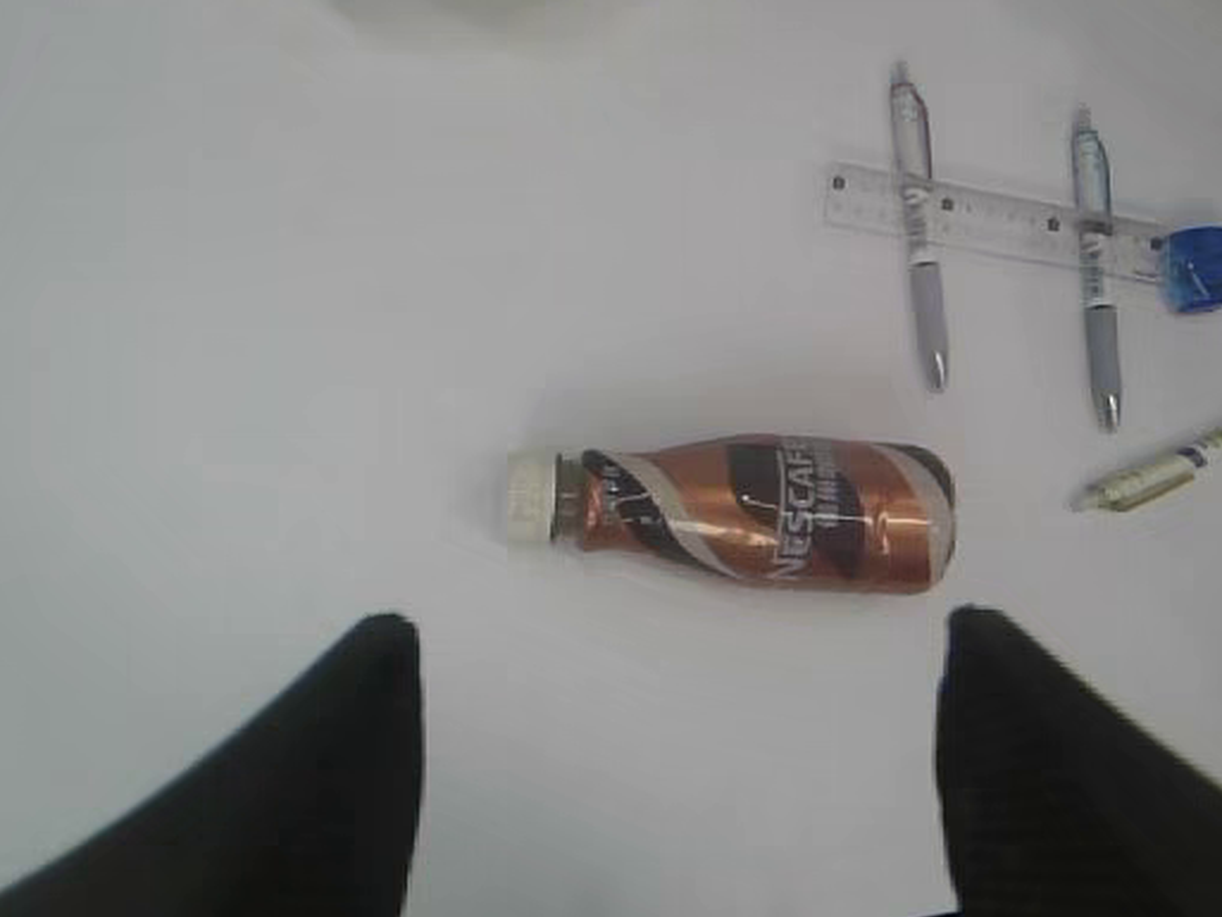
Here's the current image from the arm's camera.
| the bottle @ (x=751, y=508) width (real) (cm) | 5 |
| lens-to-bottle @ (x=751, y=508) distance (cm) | 41 |
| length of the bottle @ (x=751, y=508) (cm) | 16 |
